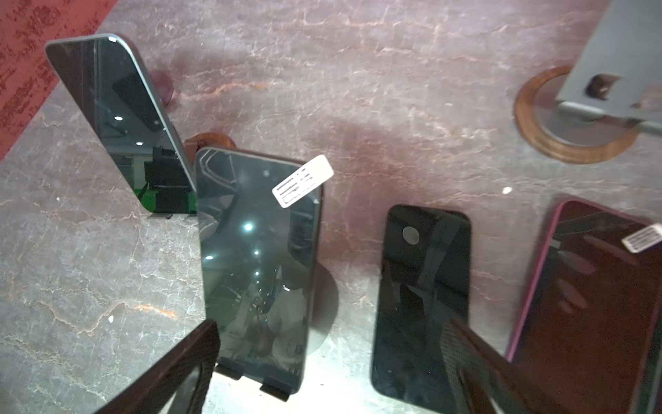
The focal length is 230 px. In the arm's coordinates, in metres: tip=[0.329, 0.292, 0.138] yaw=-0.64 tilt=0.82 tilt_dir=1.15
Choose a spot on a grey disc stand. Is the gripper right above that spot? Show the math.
Grey disc stand: pixel (328, 297)
Spot straight below the gripper: (356, 306)
Gap right in the image ≈ -0.026 m
Gap up in the image ≈ 0.007 m
Image right, in the arm's axes = (cos(yaw), sin(yaw)) = (cos(-0.64), sin(-0.64)) = (0.802, -0.597)
Image up, in the arm's axes = (-sin(yaw), cos(yaw)) = (0.597, 0.802)
Move = gap right × image right + gap up × image up = -0.026 × (0.802, -0.597) + 0.007 × (0.597, 0.802) = (-0.017, 0.021) m
Target = tip + move = (0.329, 0.292) + (-0.017, 0.021) = (0.312, 0.313) m
Length of the move = √((-0.017)² + 0.021²) = 0.027 m
Lined up (within 0.02 m)? 0.027 ≥ 0.02, so no
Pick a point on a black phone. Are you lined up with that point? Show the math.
Black phone: pixel (422, 301)
Spot straight below the gripper: (356, 306)
Gap right in the image ≈ 0.056 m
Gap up in the image ≈ 0.005 m
Image right, in the arm's axes = (cos(yaw), sin(yaw)) = (cos(-0.64), sin(-0.64)) = (0.802, -0.597)
Image up, in the arm's axes = (-sin(yaw), cos(yaw)) = (0.597, 0.802)
Move = gap right × image right + gap up × image up = 0.056 × (0.802, -0.597) + 0.005 × (0.597, 0.802) = (0.048, -0.029) m
Target = tip + move = (0.329, 0.292) + (0.048, -0.029) = (0.377, 0.263) m
Length of the move = √(0.048² + (-0.029)²) = 0.056 m
Lined up (within 0.02 m)? 0.056 ≥ 0.02, so no
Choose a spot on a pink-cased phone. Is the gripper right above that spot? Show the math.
Pink-cased phone: pixel (590, 304)
Spot straight below the gripper: (356, 306)
Gap right in the image ≈ 0.173 m
Gap up in the image ≈ 0.003 m
Image right, in the arm's axes = (cos(yaw), sin(yaw)) = (cos(-0.64), sin(-0.64)) = (0.802, -0.597)
Image up, in the arm's axes = (-sin(yaw), cos(yaw)) = (0.597, 0.802)
Move = gap right × image right + gap up × image up = 0.173 × (0.802, -0.597) + 0.003 × (0.597, 0.802) = (0.141, -0.101) m
Target = tip + move = (0.329, 0.292) + (0.141, -0.101) = (0.470, 0.191) m
Length of the move = √(0.141² + (-0.101)²) = 0.173 m
Lined up (within 0.02 m)? 0.173 ≥ 0.02, so no
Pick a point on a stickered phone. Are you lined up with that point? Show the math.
Stickered phone: pixel (258, 265)
Spot straight below the gripper: (356, 306)
Gap right in the image ≈ -0.042 m
Gap up in the image ≈ 0.028 m
Image right, in the arm's axes = (cos(yaw), sin(yaw)) = (cos(-0.64), sin(-0.64)) = (0.802, -0.597)
Image up, in the arm's axes = (-sin(yaw), cos(yaw)) = (0.597, 0.802)
Move = gap right × image right + gap up × image up = -0.042 × (0.802, -0.597) + 0.028 × (0.597, 0.802) = (-0.017, 0.048) m
Target = tip + move = (0.329, 0.292) + (-0.017, 0.048) = (0.312, 0.340) m
Length of the move = √((-0.017)² + 0.048²) = 0.051 m
Lined up (within 0.02 m)? 0.051 ≥ 0.02, so no
